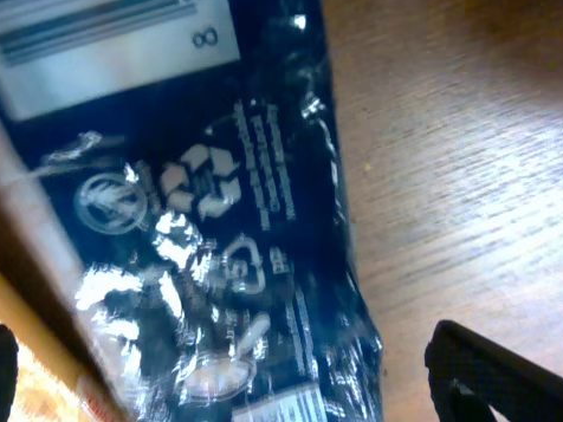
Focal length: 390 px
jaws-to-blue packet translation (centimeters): left: 2.2, up: 5.4, forward: 4.6
